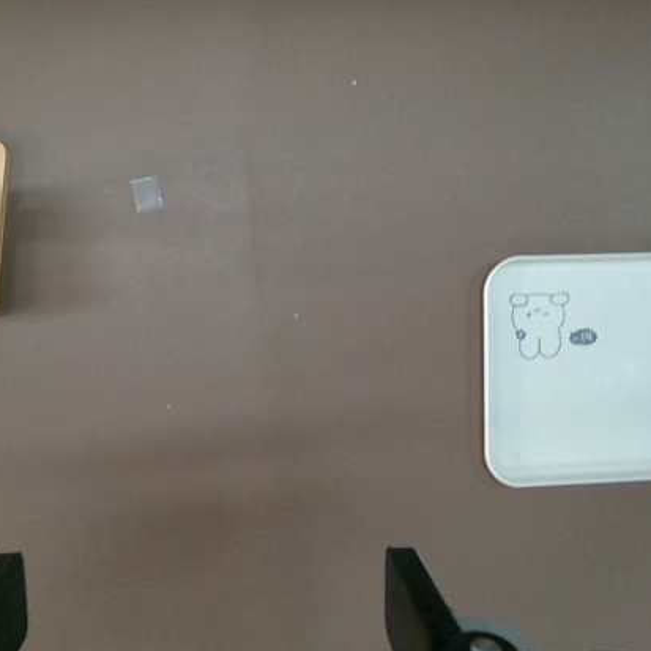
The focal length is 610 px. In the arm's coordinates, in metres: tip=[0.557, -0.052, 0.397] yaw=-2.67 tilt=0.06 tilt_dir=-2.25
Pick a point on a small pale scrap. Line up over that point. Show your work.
Small pale scrap: pixel (145, 188)
Spot straight below the gripper: (215, 372)
Gap right in the image ≈ -0.059 m
Gap up in the image ≈ 0.170 m
Image right, in the arm's axes = (cos(yaw), sin(yaw)) = (cos(-2.67), sin(-2.67)) = (-0.891, -0.454)
Image up, in the arm's axes = (-sin(yaw), cos(yaw)) = (0.454, -0.891)
Move = gap right × image right + gap up × image up = -0.059 × (-0.891, -0.454) + 0.170 × (0.454, -0.891) = (0.130, -0.125) m
Target = tip + move = (0.557, -0.052) + (0.130, -0.125) = (0.687, -0.177) m
Length of the move = √(0.130² + (-0.125)²) = 0.180 m
Lined up already (within 0.02 m)? 0.180 ≥ 0.02, so no
